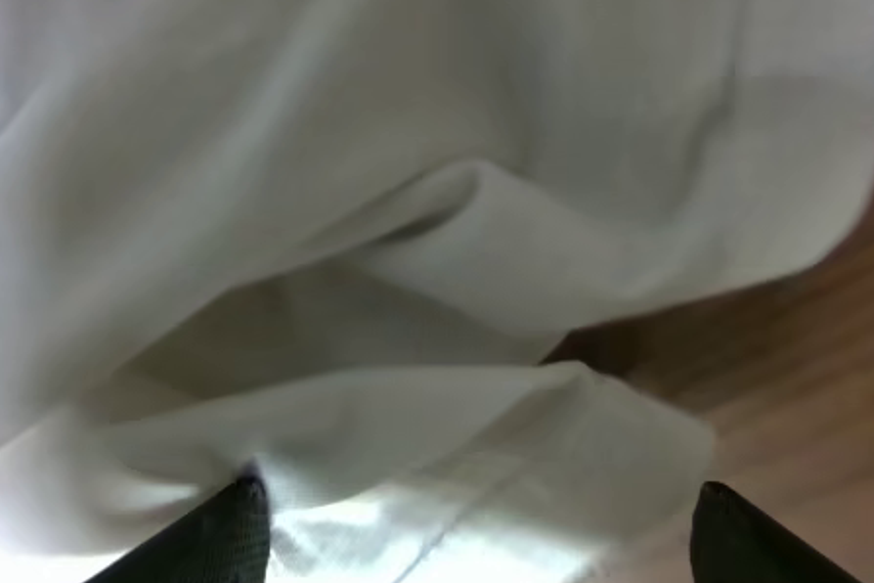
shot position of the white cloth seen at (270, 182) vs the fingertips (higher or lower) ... higher
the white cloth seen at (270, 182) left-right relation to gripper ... left
